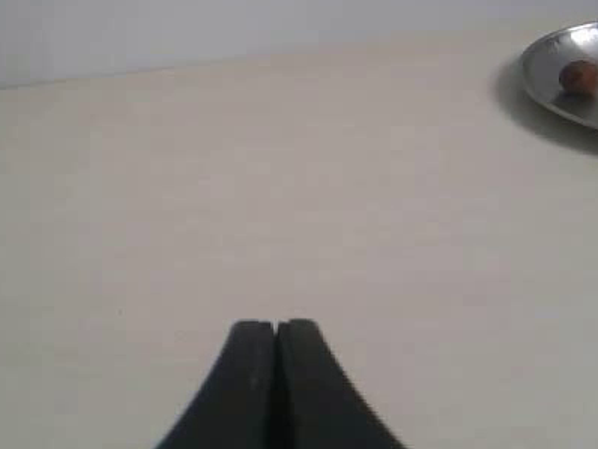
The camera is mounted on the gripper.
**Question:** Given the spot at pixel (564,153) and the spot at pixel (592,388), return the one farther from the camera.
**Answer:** the spot at pixel (564,153)

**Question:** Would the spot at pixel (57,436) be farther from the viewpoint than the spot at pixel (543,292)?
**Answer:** no

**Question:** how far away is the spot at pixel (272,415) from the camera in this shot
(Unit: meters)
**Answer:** approximately 0.096 metres

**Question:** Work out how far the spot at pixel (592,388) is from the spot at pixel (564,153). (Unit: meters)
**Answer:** approximately 0.203 metres

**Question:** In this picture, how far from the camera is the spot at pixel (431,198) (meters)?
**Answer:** approximately 0.472 metres

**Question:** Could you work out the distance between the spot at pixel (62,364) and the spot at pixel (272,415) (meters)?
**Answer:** approximately 0.308 metres

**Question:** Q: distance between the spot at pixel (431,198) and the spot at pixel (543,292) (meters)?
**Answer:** approximately 0.099 metres

